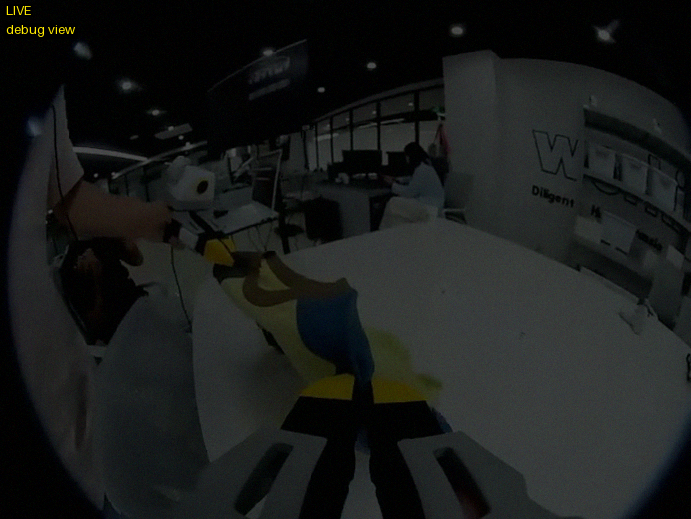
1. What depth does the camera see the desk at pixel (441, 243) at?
83.0 cm
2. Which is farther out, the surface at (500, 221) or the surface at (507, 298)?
the surface at (500, 221)
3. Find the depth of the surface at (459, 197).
208.1 cm
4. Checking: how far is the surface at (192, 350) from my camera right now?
38.6 cm
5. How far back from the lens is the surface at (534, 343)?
35.5 cm
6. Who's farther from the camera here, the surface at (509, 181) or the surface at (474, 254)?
the surface at (509, 181)
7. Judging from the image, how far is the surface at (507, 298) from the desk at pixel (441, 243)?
38.2 cm
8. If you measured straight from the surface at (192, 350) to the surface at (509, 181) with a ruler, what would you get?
284.9 cm
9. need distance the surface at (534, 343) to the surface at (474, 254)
44.0 cm
